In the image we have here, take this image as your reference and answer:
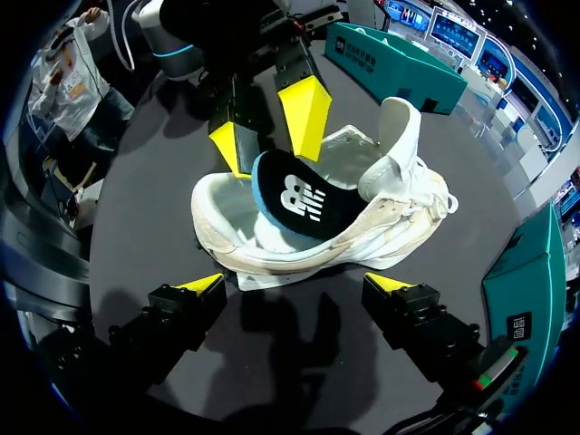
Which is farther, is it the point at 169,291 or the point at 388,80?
the point at 388,80

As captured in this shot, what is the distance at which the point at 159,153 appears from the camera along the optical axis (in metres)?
0.269

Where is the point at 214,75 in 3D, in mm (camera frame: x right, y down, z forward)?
(-61, -106, 116)

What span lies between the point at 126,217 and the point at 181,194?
108 millimetres

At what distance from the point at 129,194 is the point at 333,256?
1.046 ft

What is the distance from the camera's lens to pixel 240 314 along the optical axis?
17.2 centimetres

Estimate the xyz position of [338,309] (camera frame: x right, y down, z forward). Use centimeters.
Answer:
(4.9, 10.5, 17.8)

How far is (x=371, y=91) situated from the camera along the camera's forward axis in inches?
14.68

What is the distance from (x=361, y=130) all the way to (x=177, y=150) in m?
0.320

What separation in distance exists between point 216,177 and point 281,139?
0.201 m

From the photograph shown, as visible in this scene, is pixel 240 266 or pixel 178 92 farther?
pixel 178 92

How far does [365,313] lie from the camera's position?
175 mm

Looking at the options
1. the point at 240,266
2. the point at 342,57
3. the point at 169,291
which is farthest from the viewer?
the point at 342,57

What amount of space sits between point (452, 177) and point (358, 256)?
30.7 centimetres

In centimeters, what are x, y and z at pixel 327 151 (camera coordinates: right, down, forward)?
(2.8, -4.5, 14.3)

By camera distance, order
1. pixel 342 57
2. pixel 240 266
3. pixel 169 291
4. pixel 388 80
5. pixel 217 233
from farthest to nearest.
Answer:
pixel 342 57, pixel 388 80, pixel 240 266, pixel 217 233, pixel 169 291

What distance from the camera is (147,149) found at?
0.276 meters

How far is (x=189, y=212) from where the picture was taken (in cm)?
22.2

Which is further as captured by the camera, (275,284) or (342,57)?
(342,57)

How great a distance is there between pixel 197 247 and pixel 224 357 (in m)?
0.129

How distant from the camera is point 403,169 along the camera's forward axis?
3.52 inches

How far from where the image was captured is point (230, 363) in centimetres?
14.5

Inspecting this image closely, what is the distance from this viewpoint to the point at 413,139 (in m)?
0.081
